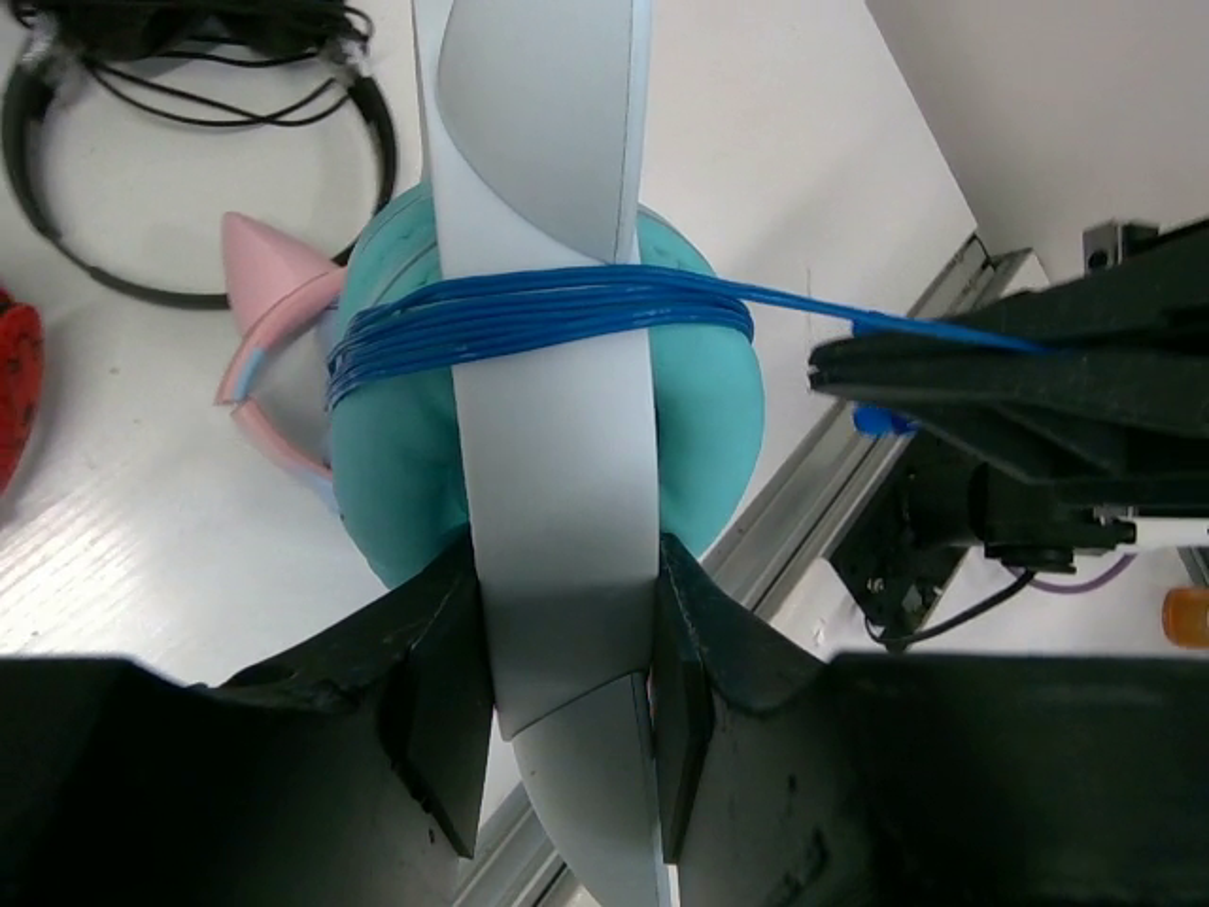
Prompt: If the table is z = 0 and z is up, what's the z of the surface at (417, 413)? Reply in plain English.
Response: It's 26.0 centimeters up.

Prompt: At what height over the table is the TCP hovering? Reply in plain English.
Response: The drop is 24.1 centimeters.

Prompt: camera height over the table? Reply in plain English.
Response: It's 37.2 centimeters up.

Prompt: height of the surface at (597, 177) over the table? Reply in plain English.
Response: It's 28.9 centimeters up.

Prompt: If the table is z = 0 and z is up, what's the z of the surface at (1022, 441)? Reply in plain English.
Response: Its height is 26.3 centimeters.

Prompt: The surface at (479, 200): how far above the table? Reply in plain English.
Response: It's 27.9 centimeters up.

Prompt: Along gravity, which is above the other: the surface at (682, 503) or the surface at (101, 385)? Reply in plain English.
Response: It's the surface at (682, 503).

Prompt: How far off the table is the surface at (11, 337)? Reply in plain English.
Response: It's 6.4 centimeters up.

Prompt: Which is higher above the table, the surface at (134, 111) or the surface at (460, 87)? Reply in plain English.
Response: It's the surface at (460, 87).

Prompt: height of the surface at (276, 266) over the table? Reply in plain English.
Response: Its height is 5.1 centimeters.

